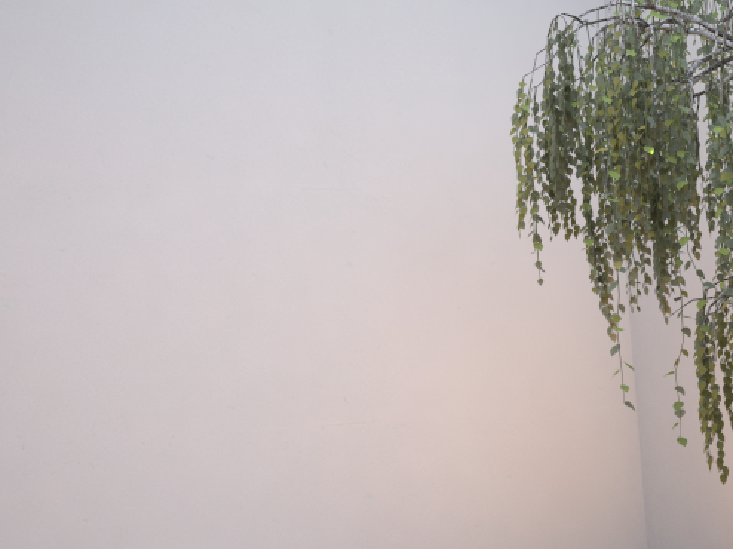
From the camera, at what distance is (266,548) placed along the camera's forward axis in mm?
4748

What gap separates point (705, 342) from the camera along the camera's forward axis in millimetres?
2904

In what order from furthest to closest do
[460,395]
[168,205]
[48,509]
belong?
[460,395]
[168,205]
[48,509]

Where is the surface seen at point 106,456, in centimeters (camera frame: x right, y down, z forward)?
(-81, 61, 460)

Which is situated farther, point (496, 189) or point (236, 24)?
point (496, 189)

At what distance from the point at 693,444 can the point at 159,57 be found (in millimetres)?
2423

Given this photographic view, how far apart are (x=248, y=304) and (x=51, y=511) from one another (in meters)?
0.94

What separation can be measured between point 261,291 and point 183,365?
384mm

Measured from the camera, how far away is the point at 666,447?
17.4ft

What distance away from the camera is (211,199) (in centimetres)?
490

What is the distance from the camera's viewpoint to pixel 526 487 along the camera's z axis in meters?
5.21

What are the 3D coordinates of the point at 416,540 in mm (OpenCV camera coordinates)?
(169, 1018, 4980)

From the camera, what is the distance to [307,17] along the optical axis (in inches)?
204

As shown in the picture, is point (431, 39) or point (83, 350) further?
point (431, 39)

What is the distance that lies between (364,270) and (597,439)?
4.00ft

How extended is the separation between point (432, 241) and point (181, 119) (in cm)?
98

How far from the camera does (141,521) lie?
460 cm

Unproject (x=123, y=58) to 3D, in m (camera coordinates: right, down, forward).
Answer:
(-0.77, -0.70, 4.87)

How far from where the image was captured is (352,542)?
4.88m

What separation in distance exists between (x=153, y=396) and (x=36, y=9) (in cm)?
128

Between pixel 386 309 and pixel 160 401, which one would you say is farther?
pixel 386 309

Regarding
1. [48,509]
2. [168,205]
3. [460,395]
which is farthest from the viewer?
[460,395]

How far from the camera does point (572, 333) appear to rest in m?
5.43
